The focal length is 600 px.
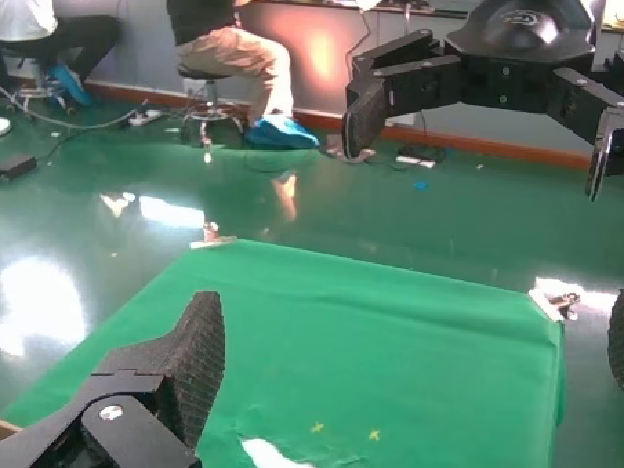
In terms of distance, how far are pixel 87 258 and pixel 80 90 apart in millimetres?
2086

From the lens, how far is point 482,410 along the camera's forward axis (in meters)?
0.653

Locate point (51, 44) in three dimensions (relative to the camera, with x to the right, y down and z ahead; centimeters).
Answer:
(-164.6, -120.3, 414.3)

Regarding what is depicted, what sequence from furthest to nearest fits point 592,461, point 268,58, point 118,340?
point 268,58
point 592,461
point 118,340

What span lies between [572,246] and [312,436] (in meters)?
2.158

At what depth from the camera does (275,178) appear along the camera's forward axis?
316.7cm

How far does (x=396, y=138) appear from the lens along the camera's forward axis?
11.803 feet

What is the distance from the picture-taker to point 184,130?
12.475ft

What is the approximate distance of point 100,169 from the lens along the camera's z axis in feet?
10.997

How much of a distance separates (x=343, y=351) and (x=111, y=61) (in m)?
3.997

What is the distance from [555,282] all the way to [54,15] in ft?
11.451

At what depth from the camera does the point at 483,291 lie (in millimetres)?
850

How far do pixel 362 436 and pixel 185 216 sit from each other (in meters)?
2.337

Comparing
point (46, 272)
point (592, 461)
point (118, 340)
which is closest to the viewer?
point (118, 340)

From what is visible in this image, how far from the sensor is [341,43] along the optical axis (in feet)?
11.236

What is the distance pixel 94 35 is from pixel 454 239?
2842 mm

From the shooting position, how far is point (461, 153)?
341.1cm

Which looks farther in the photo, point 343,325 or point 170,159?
point 170,159

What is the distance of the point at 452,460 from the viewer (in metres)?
0.595

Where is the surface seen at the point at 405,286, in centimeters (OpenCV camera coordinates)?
(13.8, 7.7, 87.1)

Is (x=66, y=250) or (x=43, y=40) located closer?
(x=66, y=250)

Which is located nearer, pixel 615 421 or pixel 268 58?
pixel 615 421

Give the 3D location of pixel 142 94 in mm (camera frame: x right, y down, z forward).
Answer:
(-1114, -927, 4258)
